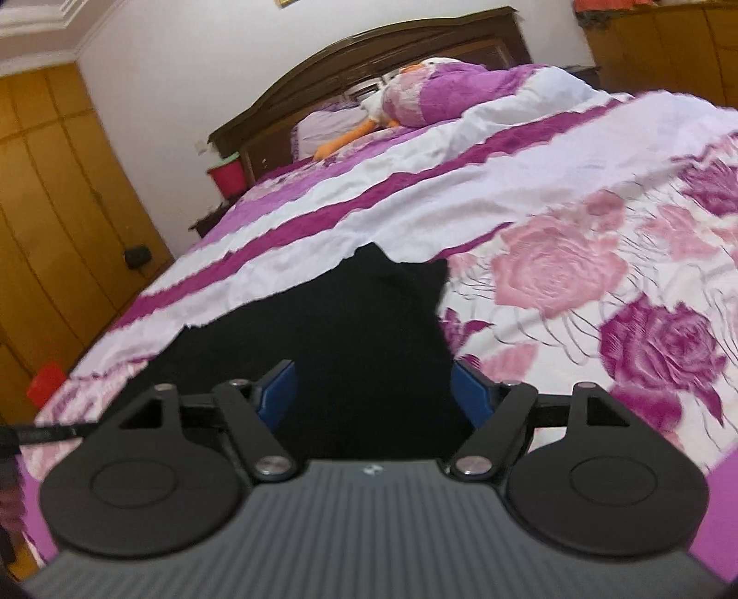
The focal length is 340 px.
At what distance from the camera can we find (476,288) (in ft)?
0.847

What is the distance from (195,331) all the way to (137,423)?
415mm

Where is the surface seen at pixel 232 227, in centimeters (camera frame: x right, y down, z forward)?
(-51.9, -21.5, 117.7)

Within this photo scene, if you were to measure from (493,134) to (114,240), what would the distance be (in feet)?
8.444

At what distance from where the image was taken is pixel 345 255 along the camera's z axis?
16.42 inches

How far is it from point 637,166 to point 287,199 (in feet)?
3.345

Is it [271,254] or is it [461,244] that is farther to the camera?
[271,254]

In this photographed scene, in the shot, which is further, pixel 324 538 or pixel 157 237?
pixel 157 237

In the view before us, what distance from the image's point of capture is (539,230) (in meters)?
0.265

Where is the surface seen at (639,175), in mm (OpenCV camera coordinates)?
(270, -112, 257)

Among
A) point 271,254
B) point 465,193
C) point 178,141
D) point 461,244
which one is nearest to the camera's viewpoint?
point 461,244

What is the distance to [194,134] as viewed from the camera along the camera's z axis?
2056 mm

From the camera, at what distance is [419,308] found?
0.258 metres

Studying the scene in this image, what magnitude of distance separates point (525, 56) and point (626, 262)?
2.117m

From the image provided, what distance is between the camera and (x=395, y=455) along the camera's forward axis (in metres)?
0.166

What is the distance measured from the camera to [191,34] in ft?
5.399

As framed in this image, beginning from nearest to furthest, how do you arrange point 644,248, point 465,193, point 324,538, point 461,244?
1. point 324,538
2. point 644,248
3. point 461,244
4. point 465,193

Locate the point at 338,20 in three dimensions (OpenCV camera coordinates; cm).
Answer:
(-21.4, -162.8, 163.0)

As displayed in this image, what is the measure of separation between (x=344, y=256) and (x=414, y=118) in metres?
0.806

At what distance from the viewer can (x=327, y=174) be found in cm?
112.1

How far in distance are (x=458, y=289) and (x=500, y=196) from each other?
0.449 ft

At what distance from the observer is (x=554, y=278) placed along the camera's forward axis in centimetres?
22.3

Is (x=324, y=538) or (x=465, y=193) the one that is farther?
(x=465, y=193)
